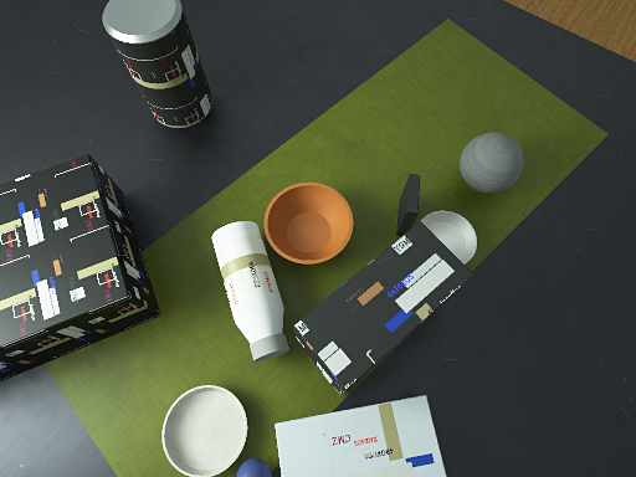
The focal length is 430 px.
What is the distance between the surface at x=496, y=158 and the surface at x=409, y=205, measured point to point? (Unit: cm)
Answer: about 9 centimetres
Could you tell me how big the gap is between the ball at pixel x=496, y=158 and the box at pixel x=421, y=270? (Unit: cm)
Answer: about 10 centimetres
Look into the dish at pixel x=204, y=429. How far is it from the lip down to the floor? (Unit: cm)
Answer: about 1 centimetre
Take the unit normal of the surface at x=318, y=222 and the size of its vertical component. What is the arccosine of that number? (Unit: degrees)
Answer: about 1 degree
